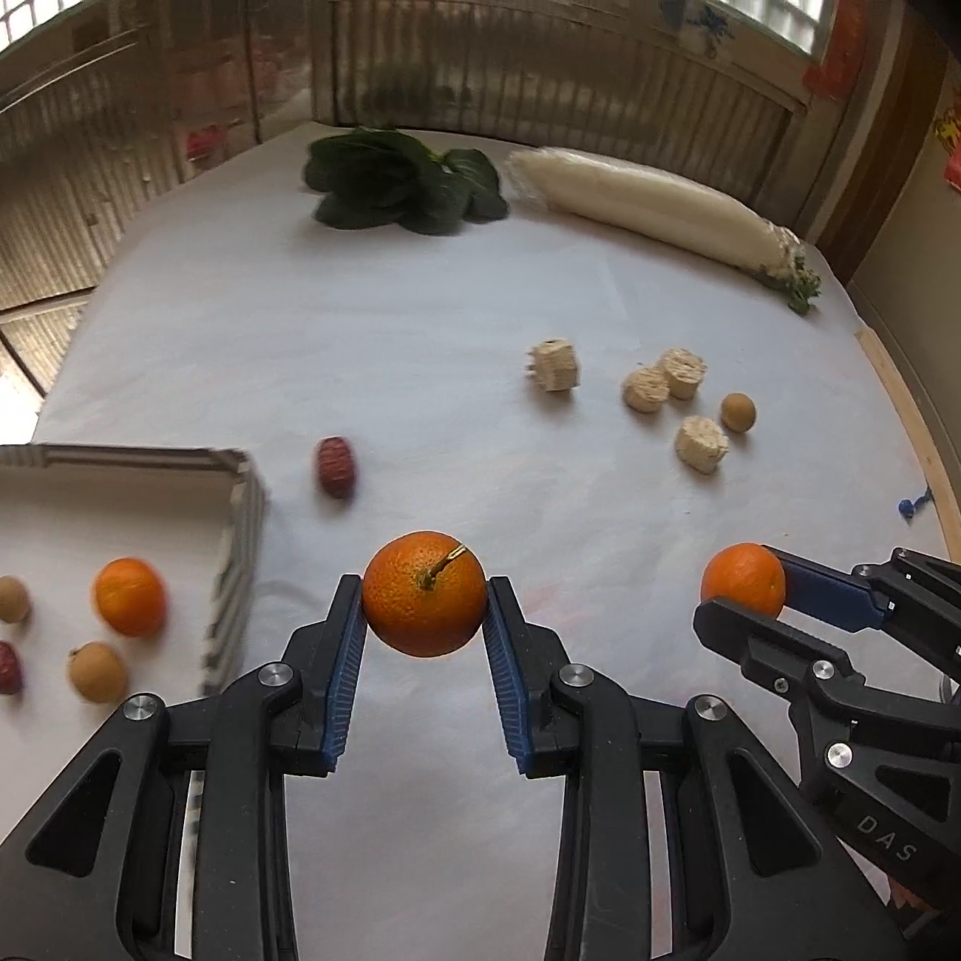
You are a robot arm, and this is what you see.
Which of the two, the leafy green vegetable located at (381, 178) or the orange located at (421, 585), is physically smaller?
The orange.
To place the brown round fruit located at (97, 672) at the leafy green vegetable, which direction across the image would it travel, left or right?
Right.
Which way along the image's horizontal axis does the striped tray located at (126, 465) need to go to meet the leafy green vegetable? Reply with left or right.
Right.
If the leafy green vegetable is the reference, is the brown round fruit located at (97, 672) farther from the camera or closer?
Closer.
If you use the striped tray located at (126, 465) as a reference, is the orange located at (421, 585) on the left or the right in the photo?
Right.
With respect to the image's vertical axis, is the striped tray located at (126, 465) displaced down or up from the leafy green vegetable?
Down.
